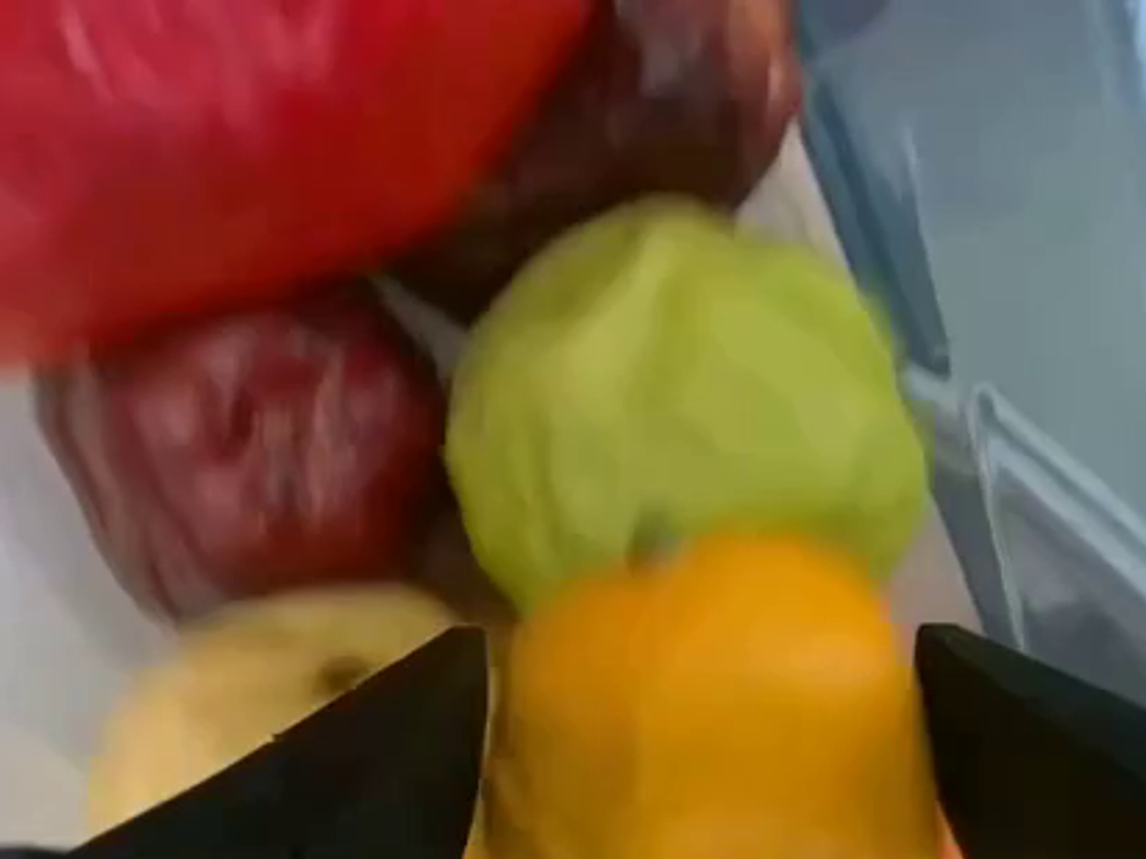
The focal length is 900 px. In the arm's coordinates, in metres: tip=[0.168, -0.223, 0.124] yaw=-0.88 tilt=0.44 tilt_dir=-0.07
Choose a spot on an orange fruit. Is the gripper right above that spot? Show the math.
Orange fruit: at (691, 765)
Where the gripper would land: (713, 667)
Error right in the picture ≈ -0.012 m
Error up in the picture ≈ -0.004 m
Picture right, in the arm's axes = (cos(yaw), sin(yaw)) = (cos(-0.88), sin(-0.88)) = (0.637, -0.771)
Picture up, in the arm's axes = (-sin(yaw), cos(yaw)) = (0.771, 0.637)
Move = error right × picture right + error up × picture up = -0.012 × (0.637, -0.771) + (-0.004) × (0.771, 0.637) = (-0.011, 0.007) m
Goal = tip + move = (0.168, -0.223) + (-0.011, 0.007) = (0.157, -0.216) m
Length of the move = √((-0.011)² + 0.007²) = 0.013 m
Lined up (within 0.02 m)? 0.013 < 0.02, so yes
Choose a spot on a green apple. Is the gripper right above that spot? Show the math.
Green apple: at (680, 390)
Where the gripper would land: (713, 667)
Error right in the picture ≈ -0.003 m
Error up in the picture ≈ 0.034 m
Picture right, in the arm's axes = (cos(yaw), sin(yaw)) = (cos(-0.88), sin(-0.88)) = (0.637, -0.771)
Picture up, in the arm's axes = (-sin(yaw), cos(yaw)) = (0.771, 0.637)
Move = error right × picture right + error up × picture up = -0.003 × (0.637, -0.771) + 0.034 × (0.771, 0.637) = (0.024, 0.024) m
Goal = tip + move = (0.168, -0.223) + (0.024, 0.024) = (0.192, -0.199) m
Length of the move = √(0.024² + 0.024²) = 0.034 m
Lined up (within 0.02 m)? 0.034 ≥ 0.02, so no
